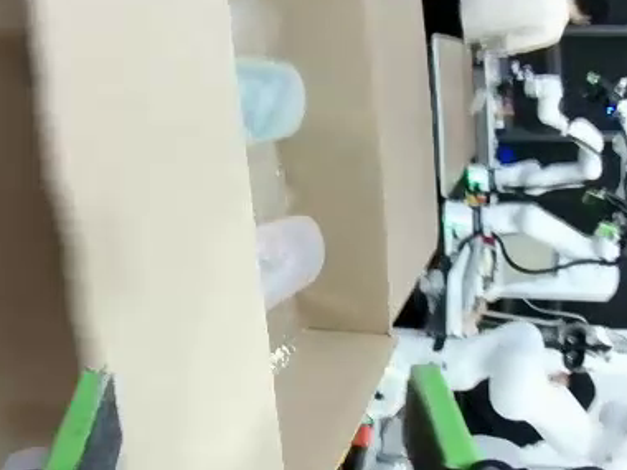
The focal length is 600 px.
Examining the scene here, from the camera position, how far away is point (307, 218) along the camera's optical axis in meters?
0.539

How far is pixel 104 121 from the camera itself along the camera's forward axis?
18.6 cm

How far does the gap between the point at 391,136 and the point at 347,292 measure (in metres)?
0.458

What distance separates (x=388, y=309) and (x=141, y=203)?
1.199 feet

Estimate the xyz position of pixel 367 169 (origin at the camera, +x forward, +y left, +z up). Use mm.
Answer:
(522, -47, 58)

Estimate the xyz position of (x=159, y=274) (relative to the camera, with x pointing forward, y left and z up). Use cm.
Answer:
(21.3, 5.6, -1.5)

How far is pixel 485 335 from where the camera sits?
1.271m

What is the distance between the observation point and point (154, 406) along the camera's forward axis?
0.209 m

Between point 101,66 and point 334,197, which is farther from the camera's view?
point 334,197

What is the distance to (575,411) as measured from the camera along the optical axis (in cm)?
119.9

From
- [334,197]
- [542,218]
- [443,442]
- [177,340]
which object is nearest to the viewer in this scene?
[443,442]

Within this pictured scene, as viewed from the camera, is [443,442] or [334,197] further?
[334,197]

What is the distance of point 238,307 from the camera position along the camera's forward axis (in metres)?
0.264

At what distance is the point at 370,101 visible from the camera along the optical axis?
0.511m

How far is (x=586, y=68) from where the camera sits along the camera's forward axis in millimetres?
4448

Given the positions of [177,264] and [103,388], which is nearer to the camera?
[103,388]

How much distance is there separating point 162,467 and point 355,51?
39.4cm

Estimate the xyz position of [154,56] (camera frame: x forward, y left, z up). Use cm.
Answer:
(20.8, 5.8, 6.6)

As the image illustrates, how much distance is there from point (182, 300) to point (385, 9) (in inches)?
32.32

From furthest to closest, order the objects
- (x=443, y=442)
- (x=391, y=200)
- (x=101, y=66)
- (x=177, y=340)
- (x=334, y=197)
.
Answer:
(x=391, y=200) > (x=334, y=197) > (x=177, y=340) > (x=101, y=66) > (x=443, y=442)

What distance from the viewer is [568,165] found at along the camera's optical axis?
308.6cm

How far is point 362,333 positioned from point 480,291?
2.830 metres

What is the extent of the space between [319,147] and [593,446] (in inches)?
42.06
